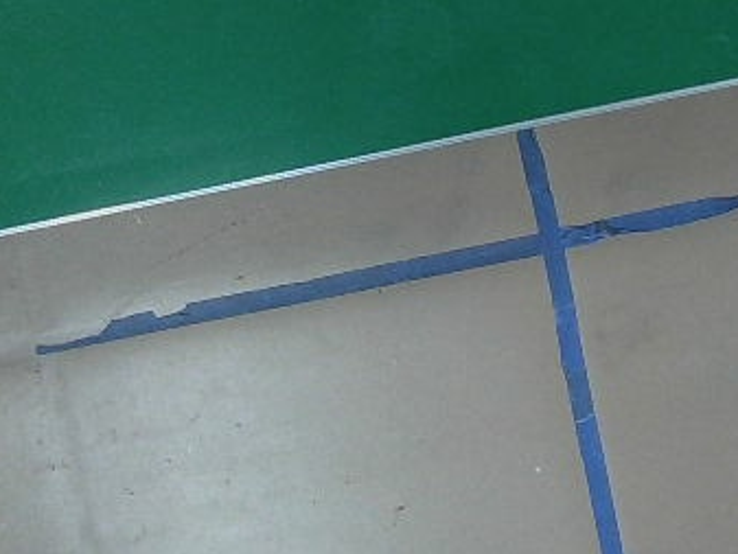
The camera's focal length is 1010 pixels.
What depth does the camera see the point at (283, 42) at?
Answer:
~405 millimeters
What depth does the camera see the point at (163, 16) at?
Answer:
~412 millimeters
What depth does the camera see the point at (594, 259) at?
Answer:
~470 millimeters
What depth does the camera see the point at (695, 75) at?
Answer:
~382 millimeters
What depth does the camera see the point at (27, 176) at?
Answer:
~422 millimeters
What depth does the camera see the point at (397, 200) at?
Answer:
~480 millimeters
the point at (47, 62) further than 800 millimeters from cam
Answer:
No
